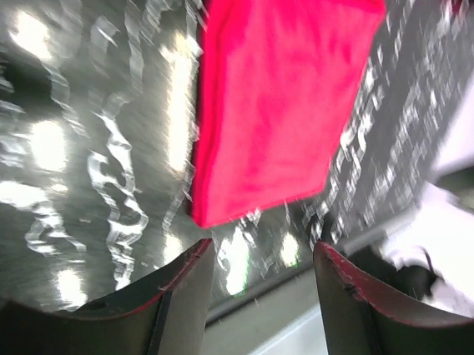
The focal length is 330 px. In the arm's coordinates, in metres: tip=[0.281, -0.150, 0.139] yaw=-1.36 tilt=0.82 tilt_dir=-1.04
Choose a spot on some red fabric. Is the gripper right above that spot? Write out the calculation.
Red fabric: pixel (282, 66)
Where the gripper would land: (131, 151)
Gap right in the picture ≈ 0.126 m
Gap up in the picture ≈ 0.039 m
Picture right, in the arm's axes = (cos(yaw), sin(yaw)) = (cos(-1.36), sin(-1.36)) = (0.209, -0.978)
Picture up, in the arm's axes = (-sin(yaw), cos(yaw)) = (0.978, 0.209)
Move = gap right * picture right + gap up * picture up = 0.126 * (0.209, -0.978) + 0.039 * (0.978, 0.209) = (0.064, -0.115) m
Target = tip + move = (0.281, -0.150) + (0.064, -0.115) = (0.345, -0.265) m
Length of the move = sqrt(0.064^2 + (-0.115)^2) = 0.132 m
Lined up (within 0.02 m)? 0.132 >= 0.02, so no
